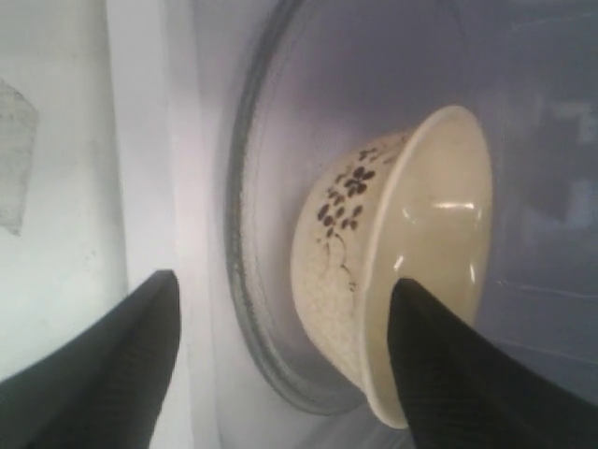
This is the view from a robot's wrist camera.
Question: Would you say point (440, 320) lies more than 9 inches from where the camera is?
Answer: no

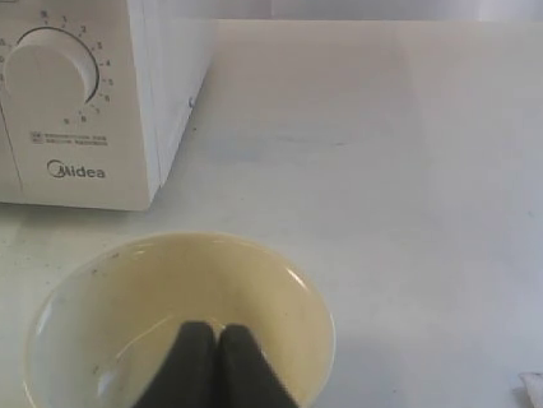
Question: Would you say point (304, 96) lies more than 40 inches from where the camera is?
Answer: no

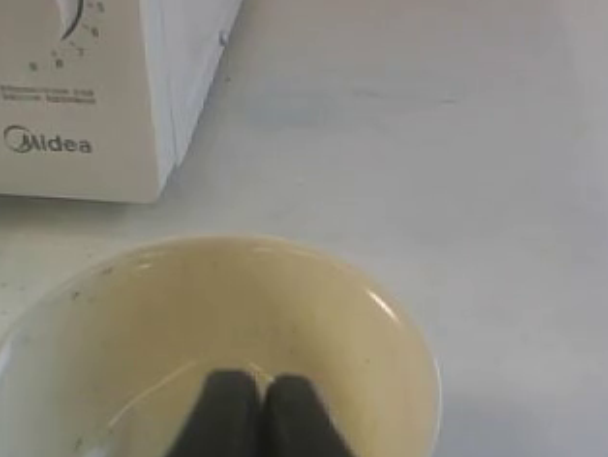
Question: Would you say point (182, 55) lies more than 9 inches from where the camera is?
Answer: yes

